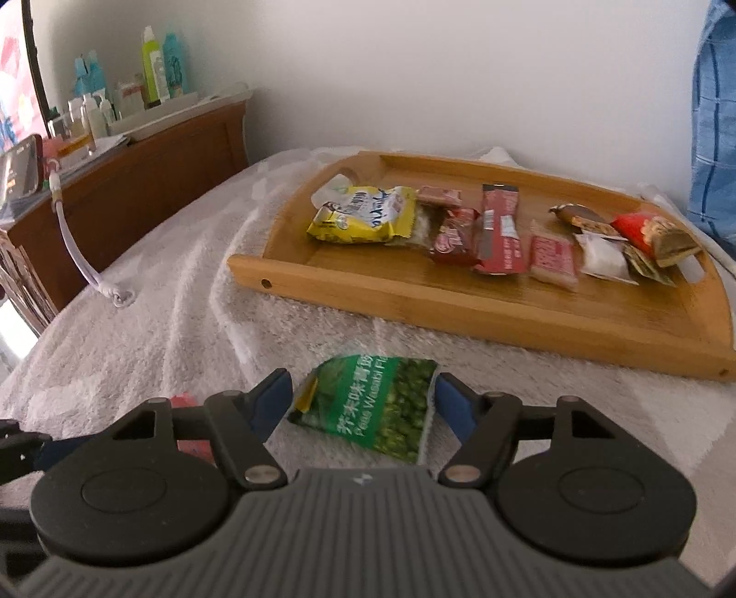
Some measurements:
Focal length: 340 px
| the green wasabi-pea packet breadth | 4 centimetres |
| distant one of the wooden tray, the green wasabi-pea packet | the wooden tray |
